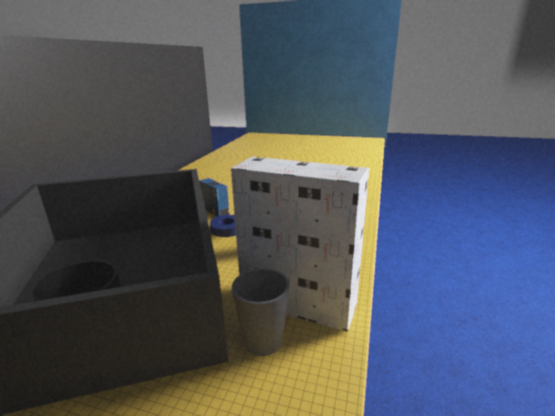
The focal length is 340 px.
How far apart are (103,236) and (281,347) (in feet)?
1.515

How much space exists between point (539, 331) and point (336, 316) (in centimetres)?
125.8

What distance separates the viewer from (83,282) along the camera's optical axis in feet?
1.490

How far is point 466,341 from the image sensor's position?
47.94 inches

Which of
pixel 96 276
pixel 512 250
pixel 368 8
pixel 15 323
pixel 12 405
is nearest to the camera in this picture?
pixel 15 323

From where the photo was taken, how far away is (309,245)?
1.344 ft

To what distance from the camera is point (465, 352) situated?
1.175 metres

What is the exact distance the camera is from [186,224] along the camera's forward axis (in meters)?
0.730

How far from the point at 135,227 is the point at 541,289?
1.671 meters

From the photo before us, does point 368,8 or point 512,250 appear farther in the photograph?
point 512,250

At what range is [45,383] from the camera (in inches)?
13.47

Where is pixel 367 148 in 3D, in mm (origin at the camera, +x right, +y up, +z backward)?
(349, 231, -1319)

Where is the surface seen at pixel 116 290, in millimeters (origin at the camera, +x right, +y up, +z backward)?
(-157, -81, -331)

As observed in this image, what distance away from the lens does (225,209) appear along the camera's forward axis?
0.761 meters

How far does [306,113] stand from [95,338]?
53.43 inches

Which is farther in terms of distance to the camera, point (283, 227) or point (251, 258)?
point (251, 258)

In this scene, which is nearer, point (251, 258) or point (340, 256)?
point (340, 256)

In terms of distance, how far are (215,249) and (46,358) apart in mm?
331

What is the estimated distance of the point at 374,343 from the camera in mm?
1219

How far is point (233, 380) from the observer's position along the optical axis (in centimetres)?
37.4

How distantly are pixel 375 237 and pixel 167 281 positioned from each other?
441 millimetres

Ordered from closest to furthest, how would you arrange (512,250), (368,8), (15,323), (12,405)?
(15,323) → (12,405) → (368,8) → (512,250)

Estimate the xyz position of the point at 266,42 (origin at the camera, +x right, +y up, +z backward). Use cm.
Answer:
(-4.7, 71.8, -146.5)
